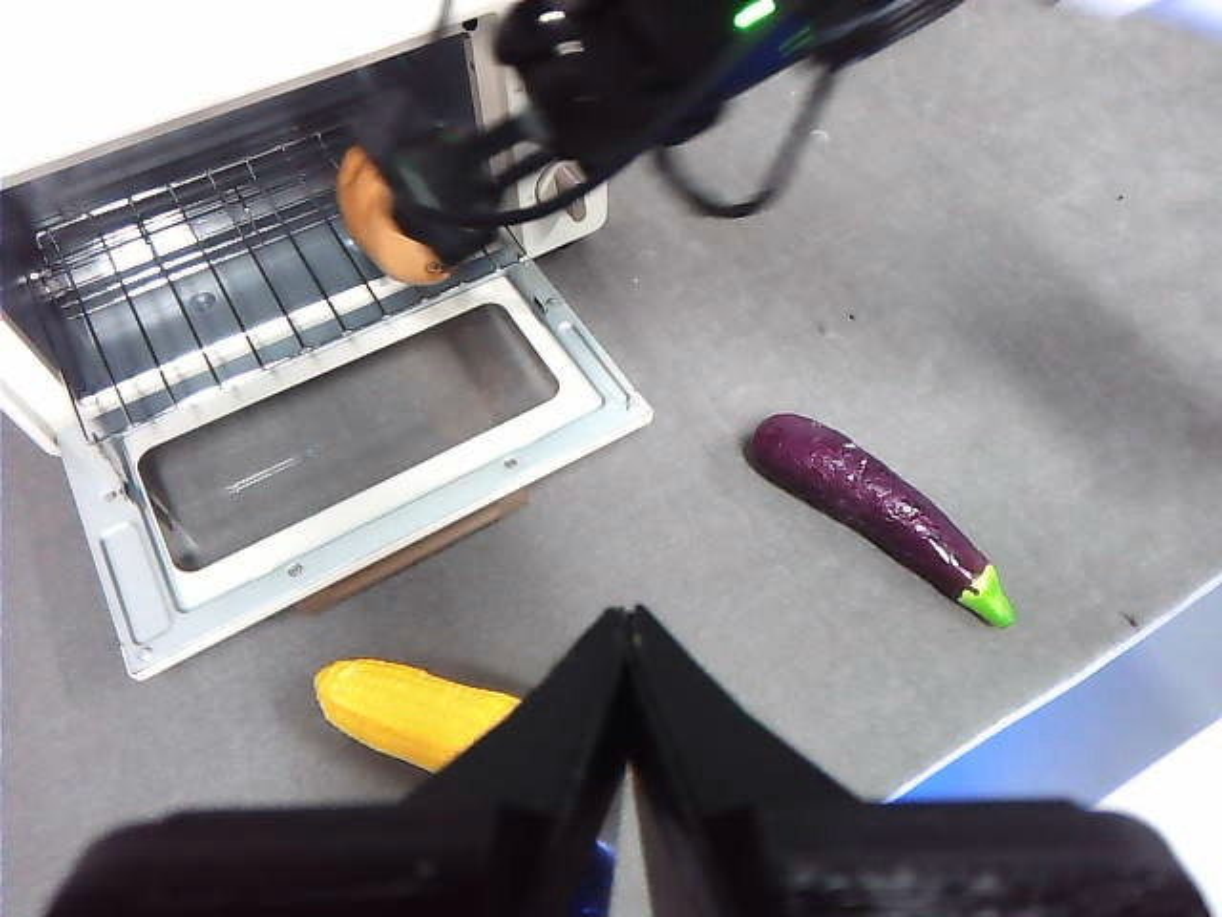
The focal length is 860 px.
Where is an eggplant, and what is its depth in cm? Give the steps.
Position in the image: (799, 453)
Opposite edges: (760, 426), (1001, 584)
Size in pixels = sqrt((1001 - 760)^2 + (584 - 426)^2) = 288 px
Actual size: about 15.6 cm
Distance = focal length * actual size / size in pixels = 860 * 15.6 / 288 = 46.6 cm
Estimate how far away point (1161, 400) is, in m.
0.553
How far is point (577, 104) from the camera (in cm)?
32.6
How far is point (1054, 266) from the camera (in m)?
0.609
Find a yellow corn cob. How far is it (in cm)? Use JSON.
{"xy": [422, 717], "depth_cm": 40.5}
